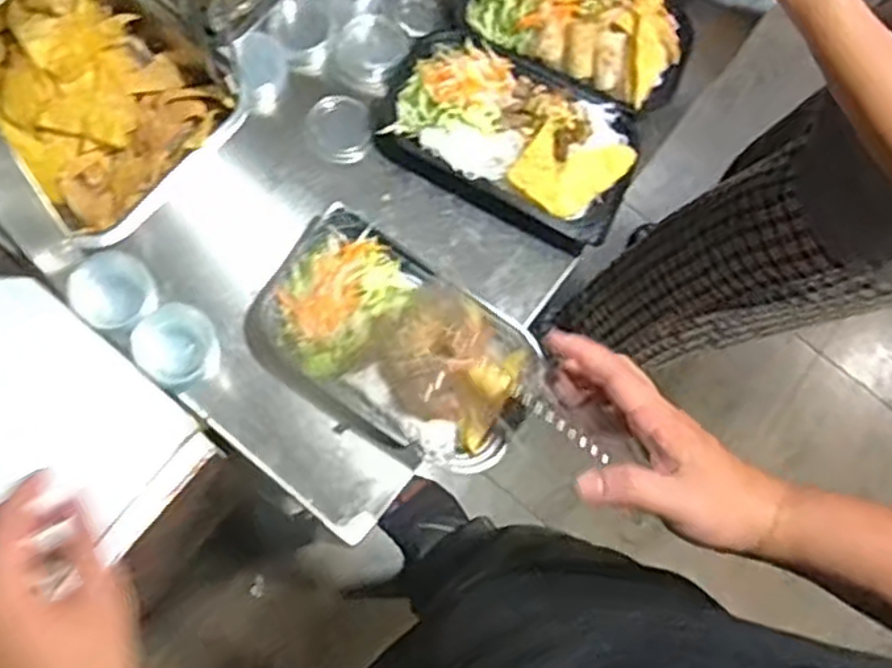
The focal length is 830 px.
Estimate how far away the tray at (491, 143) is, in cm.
72.7
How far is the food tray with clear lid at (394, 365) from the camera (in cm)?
65.8
